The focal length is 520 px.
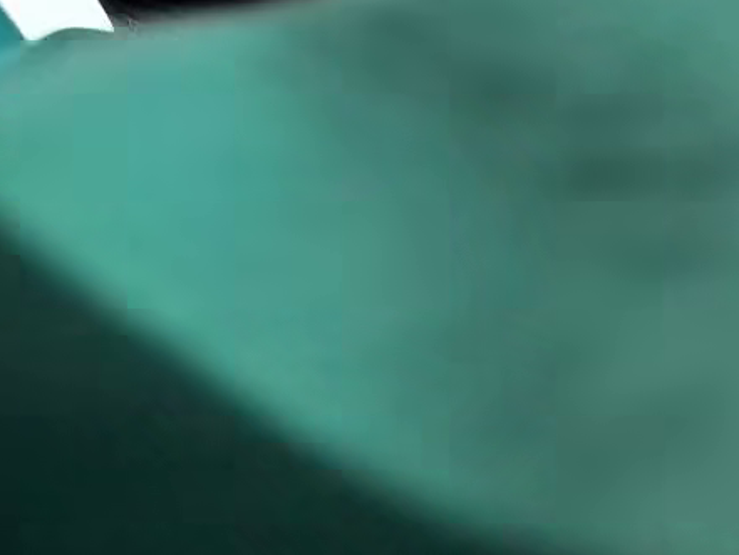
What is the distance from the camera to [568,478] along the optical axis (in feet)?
0.17

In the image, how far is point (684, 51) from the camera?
0.06 meters

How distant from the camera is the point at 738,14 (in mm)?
66

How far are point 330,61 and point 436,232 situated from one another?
0.078 feet

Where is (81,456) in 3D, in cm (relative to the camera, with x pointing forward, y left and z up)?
(4.9, 2.8, -1.7)

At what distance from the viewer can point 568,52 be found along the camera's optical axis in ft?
0.21

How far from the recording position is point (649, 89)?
63 mm

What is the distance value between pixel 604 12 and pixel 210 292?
56 millimetres

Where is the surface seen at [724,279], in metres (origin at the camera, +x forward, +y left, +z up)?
(0.056, -0.037, 0.000)

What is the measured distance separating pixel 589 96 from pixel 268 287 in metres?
0.04

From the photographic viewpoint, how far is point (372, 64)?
0.06 metres

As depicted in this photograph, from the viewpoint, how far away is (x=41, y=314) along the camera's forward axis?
53 millimetres

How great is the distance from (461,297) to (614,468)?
0.02 metres

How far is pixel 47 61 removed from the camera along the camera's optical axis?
6.4cm
